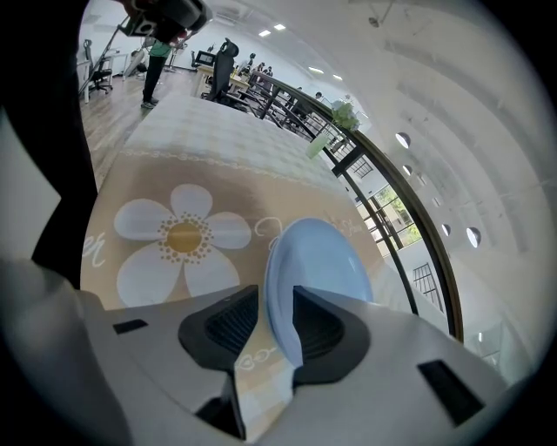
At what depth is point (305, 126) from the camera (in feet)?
3.08

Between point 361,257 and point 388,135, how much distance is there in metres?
6.34

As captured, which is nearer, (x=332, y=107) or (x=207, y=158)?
(x=207, y=158)

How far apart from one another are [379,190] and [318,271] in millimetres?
7126

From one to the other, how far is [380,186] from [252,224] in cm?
723.2

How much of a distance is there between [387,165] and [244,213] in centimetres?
72.6

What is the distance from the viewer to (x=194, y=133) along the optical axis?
24.0 centimetres

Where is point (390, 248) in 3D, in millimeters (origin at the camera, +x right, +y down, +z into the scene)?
(586, 140, 552)

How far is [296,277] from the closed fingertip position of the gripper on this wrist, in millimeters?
97

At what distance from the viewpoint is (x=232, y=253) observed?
0.540ft

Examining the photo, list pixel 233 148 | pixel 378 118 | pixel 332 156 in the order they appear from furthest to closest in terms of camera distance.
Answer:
pixel 378 118, pixel 332 156, pixel 233 148

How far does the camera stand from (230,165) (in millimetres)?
249

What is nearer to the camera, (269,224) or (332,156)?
(269,224)

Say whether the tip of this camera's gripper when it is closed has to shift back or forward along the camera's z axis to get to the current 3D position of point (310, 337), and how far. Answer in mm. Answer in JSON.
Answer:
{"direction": "back", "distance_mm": 28}

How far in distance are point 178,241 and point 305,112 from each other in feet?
14.76

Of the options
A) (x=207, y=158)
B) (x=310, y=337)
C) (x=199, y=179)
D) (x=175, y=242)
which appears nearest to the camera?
(x=310, y=337)

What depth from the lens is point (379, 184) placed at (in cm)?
523.0

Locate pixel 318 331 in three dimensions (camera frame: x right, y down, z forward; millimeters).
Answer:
(28, 74, 71)

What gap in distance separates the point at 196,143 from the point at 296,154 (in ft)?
1.27

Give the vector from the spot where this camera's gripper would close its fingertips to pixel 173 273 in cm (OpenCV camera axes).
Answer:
(-10.4, 0.2, 0.8)

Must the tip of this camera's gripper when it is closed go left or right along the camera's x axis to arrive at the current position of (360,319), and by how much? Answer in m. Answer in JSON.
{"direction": "right", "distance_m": 0.052}

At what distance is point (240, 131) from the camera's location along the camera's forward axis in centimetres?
36.0

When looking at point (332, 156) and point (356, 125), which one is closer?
point (356, 125)

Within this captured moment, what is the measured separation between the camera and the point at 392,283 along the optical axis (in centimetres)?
42.3

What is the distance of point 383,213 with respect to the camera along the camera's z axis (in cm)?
499.5

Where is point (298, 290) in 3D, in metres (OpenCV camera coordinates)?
(0.017, 0.054, 0.096)

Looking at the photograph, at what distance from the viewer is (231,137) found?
311 millimetres
